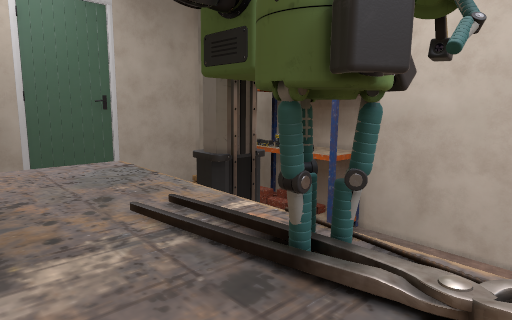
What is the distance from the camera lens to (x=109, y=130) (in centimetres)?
374.4

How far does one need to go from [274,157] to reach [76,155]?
202.3 cm

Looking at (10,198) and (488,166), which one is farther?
(488,166)

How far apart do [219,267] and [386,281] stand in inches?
3.67

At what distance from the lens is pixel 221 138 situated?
0.785m

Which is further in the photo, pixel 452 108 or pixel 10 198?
pixel 452 108

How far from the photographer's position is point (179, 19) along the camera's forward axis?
412.7cm

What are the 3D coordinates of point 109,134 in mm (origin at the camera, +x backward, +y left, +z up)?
(-3749, 1581, 275)

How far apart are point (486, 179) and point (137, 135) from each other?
3329 mm

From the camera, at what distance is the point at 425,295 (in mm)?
161

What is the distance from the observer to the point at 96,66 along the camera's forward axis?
11.737 feet

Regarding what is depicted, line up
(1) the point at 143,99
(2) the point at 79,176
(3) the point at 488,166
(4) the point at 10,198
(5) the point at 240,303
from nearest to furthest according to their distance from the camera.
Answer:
(5) the point at 240,303 < (4) the point at 10,198 < (2) the point at 79,176 < (3) the point at 488,166 < (1) the point at 143,99

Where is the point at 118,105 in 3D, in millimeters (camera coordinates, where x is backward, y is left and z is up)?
(-3762, 1489, 590)

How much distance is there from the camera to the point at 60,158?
345.3 cm

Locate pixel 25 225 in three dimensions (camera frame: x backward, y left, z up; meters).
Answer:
(-0.274, 0.182, -0.052)

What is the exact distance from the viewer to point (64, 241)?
0.796ft

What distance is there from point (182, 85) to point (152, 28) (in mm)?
716

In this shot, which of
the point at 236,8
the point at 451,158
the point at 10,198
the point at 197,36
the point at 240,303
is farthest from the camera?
the point at 197,36

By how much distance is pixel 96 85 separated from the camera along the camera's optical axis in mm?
3600

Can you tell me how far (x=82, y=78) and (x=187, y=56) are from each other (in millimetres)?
1265

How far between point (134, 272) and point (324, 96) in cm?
14.8

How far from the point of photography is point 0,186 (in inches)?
15.77

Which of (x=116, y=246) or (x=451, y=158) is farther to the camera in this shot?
(x=451, y=158)
